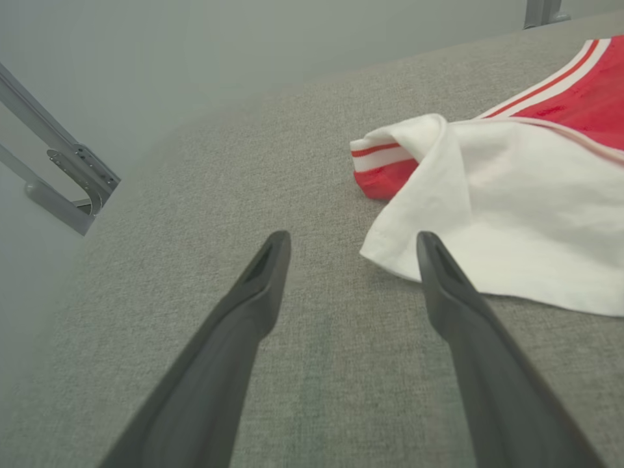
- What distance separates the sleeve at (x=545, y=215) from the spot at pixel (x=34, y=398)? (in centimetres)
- 28.6 centimetres
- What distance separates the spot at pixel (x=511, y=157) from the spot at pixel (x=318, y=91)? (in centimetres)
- 21.4 centimetres
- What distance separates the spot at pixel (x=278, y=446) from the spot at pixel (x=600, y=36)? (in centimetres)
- 34.6 centimetres
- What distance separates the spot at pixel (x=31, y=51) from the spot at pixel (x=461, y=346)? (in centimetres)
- 86.5 centimetres
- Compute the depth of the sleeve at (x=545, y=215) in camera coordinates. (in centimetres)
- 12.3 centimetres
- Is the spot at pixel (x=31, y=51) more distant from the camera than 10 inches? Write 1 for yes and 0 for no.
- 1
